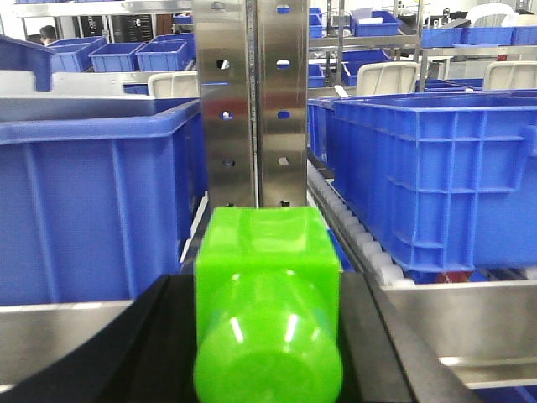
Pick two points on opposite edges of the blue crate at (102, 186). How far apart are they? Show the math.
Real size ≈ 17.4 cm
Opposite edges: (102, 100), (102, 299)
Size in the image = 299 - 100 = 199 px
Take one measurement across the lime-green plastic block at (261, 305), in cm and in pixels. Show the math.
Real size ≈ 3.0 cm
Opposite edges: (196, 305), (338, 305)
Size in the image = 338 - 196 = 142 px
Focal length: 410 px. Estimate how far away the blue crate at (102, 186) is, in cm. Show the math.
Depth = focal length · real size / size in the image = 410 · 17.4 / 199 = 35.8 cm
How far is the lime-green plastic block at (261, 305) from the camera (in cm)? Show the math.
Depth = focal length · real size / size in the image = 410 · 3.0 / 142 = 8.7 cm
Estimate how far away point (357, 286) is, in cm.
10.2
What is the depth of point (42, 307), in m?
0.363
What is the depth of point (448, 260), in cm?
40.1
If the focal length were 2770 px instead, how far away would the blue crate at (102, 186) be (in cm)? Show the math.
Depth = focal length · real size / size in the image = 2770 · 17.4 / 199 = 242.2 cm
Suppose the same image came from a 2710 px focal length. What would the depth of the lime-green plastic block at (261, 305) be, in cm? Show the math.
Depth = focal length · real size / size in the image = 2710 · 3.0 / 142 = 57.3 cm
